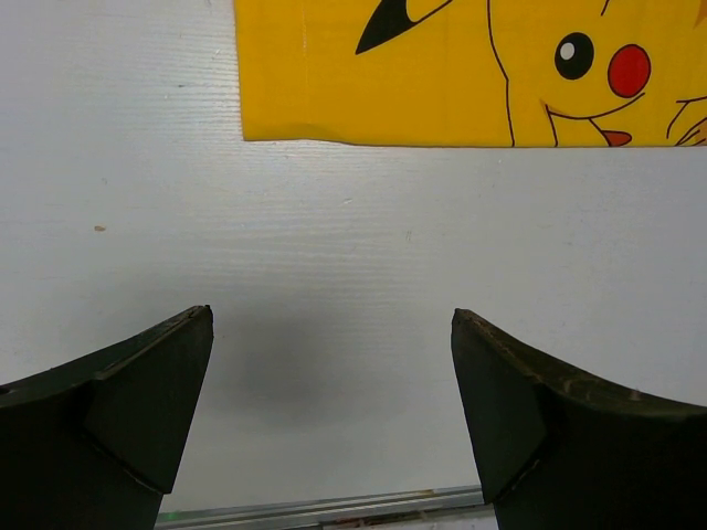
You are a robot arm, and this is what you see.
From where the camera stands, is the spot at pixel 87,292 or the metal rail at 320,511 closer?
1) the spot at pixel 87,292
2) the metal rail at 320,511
1
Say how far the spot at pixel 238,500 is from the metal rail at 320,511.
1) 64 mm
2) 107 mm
1
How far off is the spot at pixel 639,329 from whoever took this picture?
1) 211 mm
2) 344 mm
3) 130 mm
2
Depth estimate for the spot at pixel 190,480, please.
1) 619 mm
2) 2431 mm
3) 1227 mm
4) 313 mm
4
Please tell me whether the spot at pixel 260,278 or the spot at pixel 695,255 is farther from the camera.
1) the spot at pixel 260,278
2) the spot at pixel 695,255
2
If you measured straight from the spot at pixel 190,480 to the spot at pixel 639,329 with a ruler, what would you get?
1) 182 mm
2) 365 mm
2
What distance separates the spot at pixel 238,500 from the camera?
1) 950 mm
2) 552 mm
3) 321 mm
3
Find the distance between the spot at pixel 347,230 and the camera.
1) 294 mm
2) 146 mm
1
